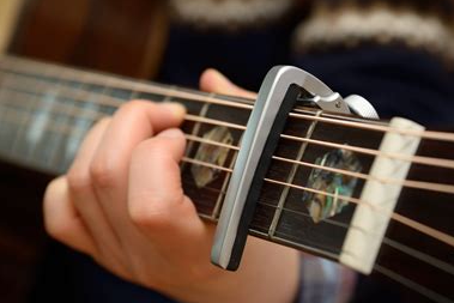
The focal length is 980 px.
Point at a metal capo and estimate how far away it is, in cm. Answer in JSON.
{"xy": [264, 147], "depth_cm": 31.5}
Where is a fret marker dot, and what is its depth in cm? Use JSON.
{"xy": [331, 185], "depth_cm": 30.8}
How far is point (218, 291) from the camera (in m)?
0.39
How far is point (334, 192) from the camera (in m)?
0.31
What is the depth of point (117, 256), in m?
0.39
